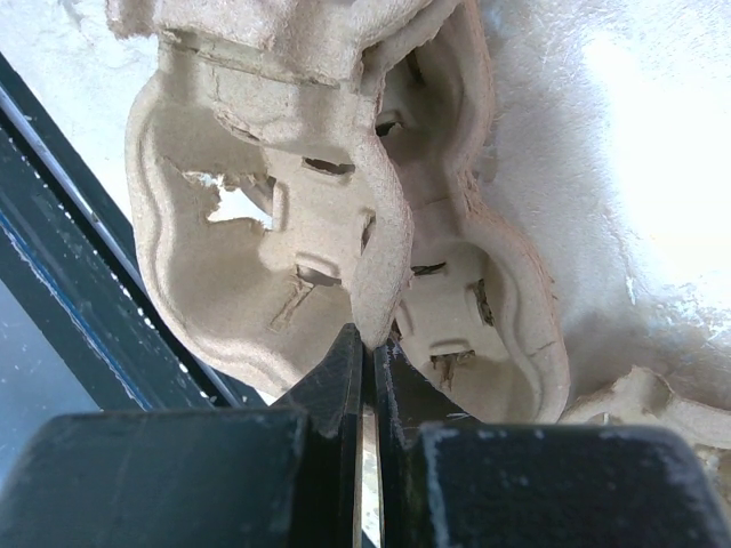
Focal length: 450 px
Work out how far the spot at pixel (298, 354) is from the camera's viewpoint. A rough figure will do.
Relative to the camera, the spot at pixel (298, 354) sits at a depth of 16 centimetres.

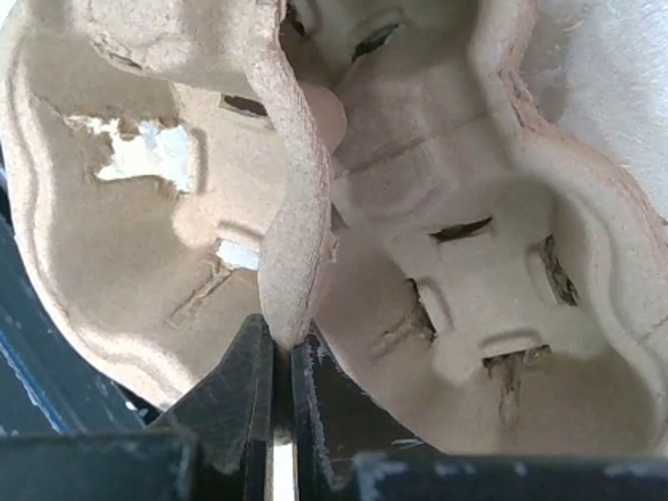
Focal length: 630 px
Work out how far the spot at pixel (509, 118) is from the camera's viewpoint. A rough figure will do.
Relative to the camera, the spot at pixel (509, 118) sits at a depth of 15 centimetres.

